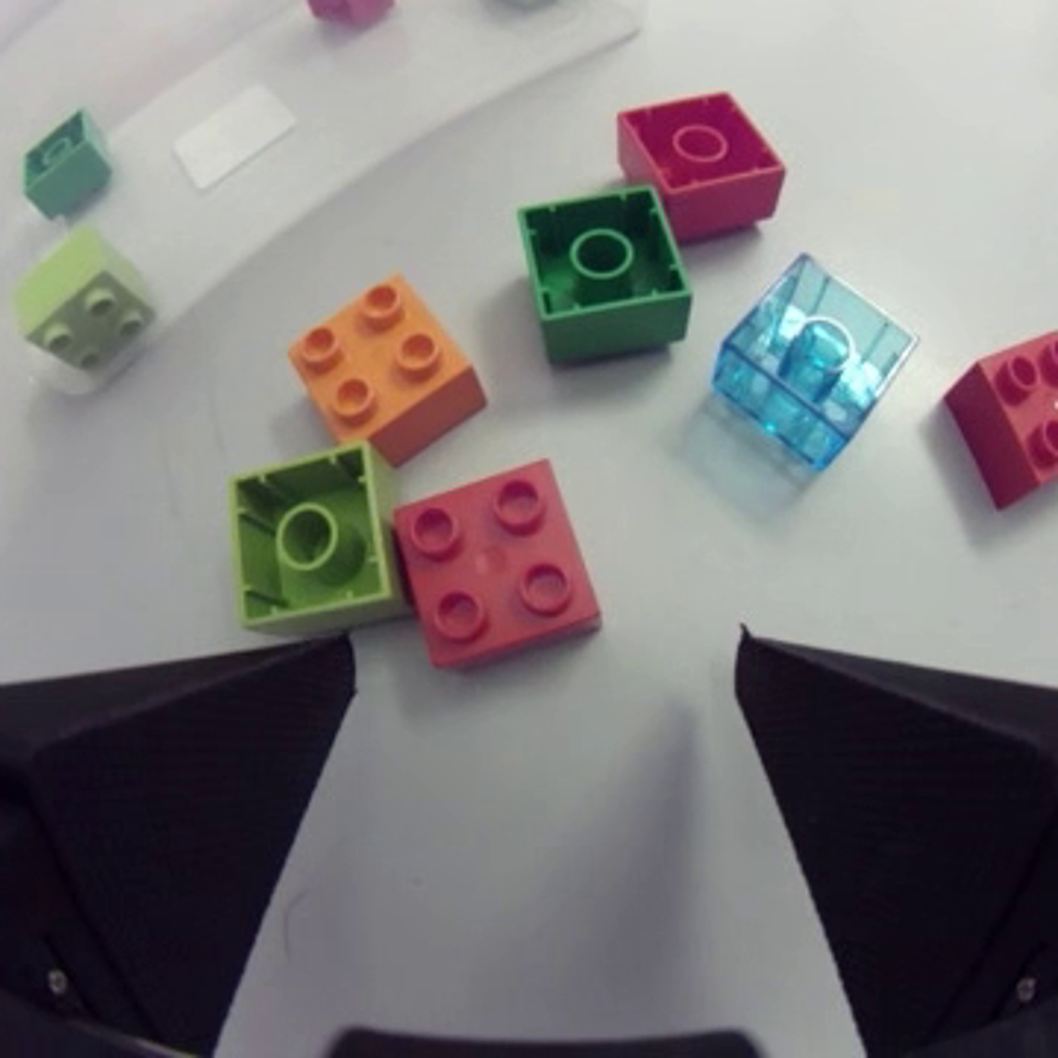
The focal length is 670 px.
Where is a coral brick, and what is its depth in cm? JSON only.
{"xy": [498, 559], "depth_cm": 12.0}
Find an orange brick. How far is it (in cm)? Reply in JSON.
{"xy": [389, 362], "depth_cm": 13.5}
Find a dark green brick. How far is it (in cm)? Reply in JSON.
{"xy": [601, 271], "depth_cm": 14.5}
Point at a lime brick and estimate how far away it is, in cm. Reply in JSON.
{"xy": [312, 536], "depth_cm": 13.0}
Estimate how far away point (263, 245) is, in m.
0.174
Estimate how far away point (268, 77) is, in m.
0.203
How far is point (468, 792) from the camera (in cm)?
12.4
